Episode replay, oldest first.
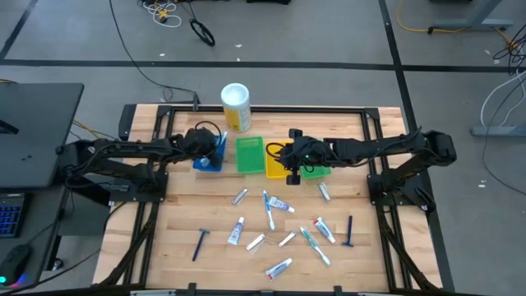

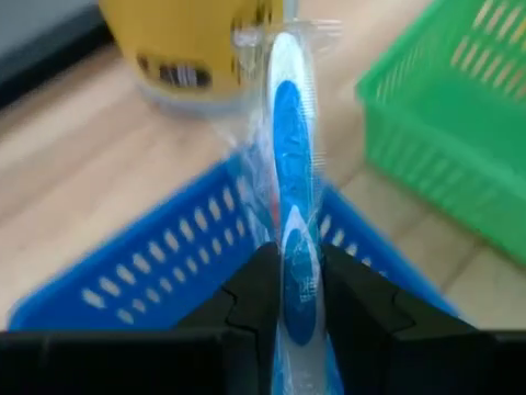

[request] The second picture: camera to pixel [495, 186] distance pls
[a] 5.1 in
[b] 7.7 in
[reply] a
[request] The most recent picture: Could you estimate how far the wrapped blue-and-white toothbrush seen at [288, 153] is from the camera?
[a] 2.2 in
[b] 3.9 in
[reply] b
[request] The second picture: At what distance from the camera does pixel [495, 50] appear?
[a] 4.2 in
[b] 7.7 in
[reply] b
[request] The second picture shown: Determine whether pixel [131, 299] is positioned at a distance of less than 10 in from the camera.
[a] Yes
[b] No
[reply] a
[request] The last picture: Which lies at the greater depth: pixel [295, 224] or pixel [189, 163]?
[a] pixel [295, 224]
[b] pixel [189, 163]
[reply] b
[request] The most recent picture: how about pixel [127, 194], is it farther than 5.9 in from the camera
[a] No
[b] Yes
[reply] b
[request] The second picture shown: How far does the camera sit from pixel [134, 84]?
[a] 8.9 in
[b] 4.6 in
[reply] a
